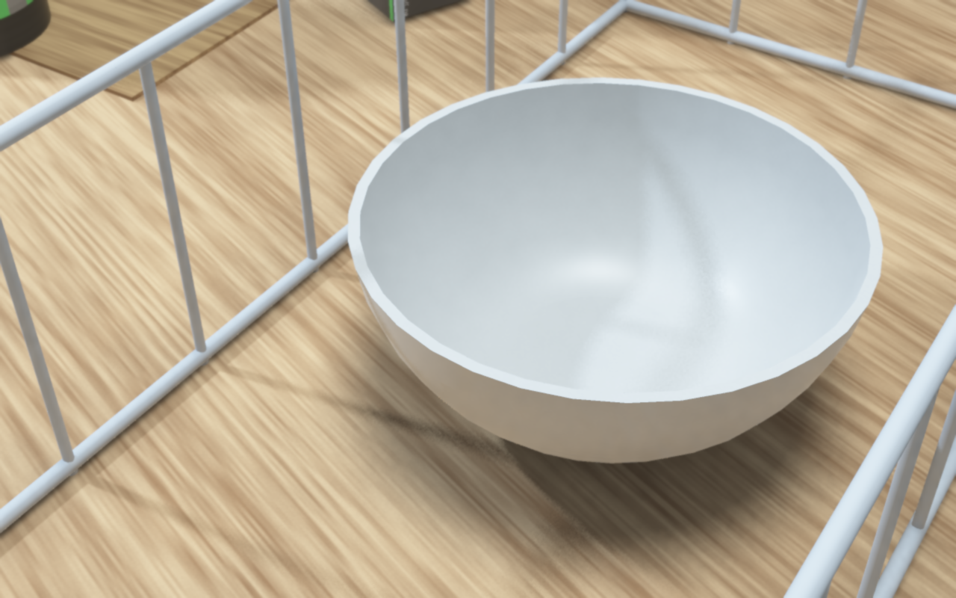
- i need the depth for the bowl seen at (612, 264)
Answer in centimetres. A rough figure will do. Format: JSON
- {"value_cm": 39}
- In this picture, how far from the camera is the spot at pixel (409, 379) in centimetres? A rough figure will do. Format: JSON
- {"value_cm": 36}
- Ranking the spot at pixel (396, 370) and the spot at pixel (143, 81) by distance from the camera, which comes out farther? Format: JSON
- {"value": "spot at pixel (396, 370)"}
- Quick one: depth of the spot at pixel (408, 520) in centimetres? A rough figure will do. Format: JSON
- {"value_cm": 33}
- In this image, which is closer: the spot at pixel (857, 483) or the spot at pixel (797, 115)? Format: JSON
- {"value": "spot at pixel (857, 483)"}
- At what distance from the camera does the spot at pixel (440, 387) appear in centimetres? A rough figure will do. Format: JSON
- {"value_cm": 31}
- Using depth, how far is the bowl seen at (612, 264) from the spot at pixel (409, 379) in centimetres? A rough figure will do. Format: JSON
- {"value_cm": 7}
